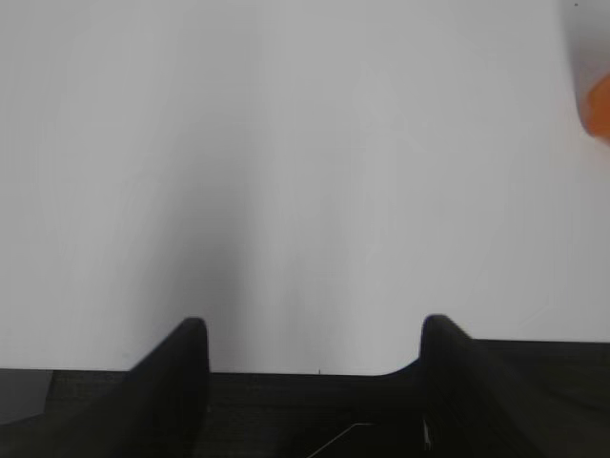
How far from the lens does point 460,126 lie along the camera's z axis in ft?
1.117

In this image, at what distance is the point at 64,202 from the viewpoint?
1.021 feet

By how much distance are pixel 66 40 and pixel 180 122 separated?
0.109m

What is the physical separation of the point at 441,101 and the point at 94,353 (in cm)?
28.8

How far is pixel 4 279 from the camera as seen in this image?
295mm

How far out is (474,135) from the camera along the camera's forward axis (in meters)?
0.339

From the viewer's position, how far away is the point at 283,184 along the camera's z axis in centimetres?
32.1

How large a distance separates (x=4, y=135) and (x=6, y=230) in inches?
2.67

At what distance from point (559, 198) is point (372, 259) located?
0.457 ft

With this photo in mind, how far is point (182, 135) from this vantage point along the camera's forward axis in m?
0.329

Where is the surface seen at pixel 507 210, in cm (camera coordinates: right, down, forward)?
(13.9, -0.2, 32.3)

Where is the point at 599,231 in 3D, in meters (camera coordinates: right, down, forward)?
(0.200, 0.012, 0.322)

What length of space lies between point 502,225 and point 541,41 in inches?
6.13

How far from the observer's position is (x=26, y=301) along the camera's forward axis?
0.292 m

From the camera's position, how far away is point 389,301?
0.301 m

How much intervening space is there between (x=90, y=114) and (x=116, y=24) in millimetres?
76

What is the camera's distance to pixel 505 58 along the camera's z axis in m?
0.359

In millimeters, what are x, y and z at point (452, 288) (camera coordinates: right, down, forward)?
(96, 49, 306)
